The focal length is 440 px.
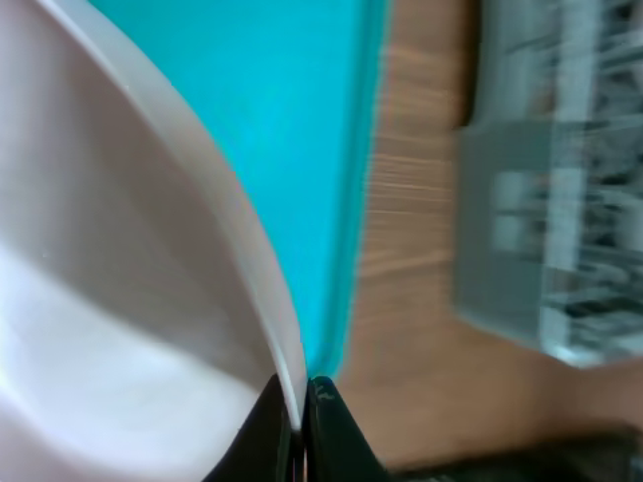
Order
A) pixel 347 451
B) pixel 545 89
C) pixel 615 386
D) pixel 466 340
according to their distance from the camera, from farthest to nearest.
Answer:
pixel 615 386, pixel 466 340, pixel 545 89, pixel 347 451

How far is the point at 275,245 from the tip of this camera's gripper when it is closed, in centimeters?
23.5

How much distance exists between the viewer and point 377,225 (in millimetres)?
355

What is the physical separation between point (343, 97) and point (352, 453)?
299 mm

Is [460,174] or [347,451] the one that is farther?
[460,174]

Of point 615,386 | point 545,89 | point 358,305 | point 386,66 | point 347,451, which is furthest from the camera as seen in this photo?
point 615,386

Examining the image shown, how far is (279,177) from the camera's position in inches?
12.56

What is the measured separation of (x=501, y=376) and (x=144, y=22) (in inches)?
16.64

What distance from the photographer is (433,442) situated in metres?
0.408

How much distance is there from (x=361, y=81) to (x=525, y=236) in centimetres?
16.3

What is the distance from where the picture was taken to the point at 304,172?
32.5 cm

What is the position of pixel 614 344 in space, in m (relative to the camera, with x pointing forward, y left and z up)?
(0.323, -0.213, -0.075)

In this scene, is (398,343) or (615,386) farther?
(615,386)

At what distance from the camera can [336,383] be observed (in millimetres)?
364

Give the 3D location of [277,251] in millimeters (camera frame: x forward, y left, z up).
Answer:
(327, 33, -8)

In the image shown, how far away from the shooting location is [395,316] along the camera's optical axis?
37.4cm

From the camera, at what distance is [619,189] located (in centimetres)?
39.2

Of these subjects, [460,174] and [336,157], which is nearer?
[336,157]

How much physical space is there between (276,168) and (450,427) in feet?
0.957

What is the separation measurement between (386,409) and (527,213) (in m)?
0.202

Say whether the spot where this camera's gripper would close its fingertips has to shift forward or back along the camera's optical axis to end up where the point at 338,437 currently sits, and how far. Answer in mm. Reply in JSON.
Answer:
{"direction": "back", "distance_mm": 29}

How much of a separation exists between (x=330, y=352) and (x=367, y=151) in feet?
0.533

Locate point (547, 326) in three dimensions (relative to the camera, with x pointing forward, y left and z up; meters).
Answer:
(0.304, -0.155, -0.058)

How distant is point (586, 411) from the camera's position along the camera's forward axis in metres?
0.471

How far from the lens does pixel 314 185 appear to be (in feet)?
1.080

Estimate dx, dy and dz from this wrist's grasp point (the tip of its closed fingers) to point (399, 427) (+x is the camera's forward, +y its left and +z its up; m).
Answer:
(0.298, -0.075, -0.134)

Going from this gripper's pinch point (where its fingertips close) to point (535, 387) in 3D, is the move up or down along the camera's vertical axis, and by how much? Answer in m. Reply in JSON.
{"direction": "down", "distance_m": 0.112}
